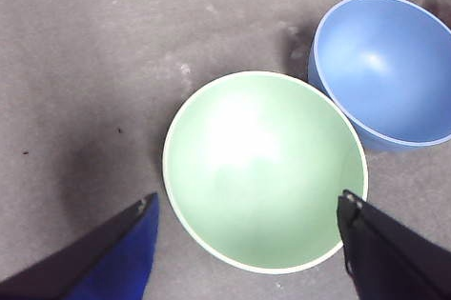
Measured against the blue bowl @ 389,63, the green bowl @ 262,153 falls to the left in the image.
Sliding the blue bowl @ 389,63 over to the green bowl @ 262,153 would move it in the image in this vertical direction: down.
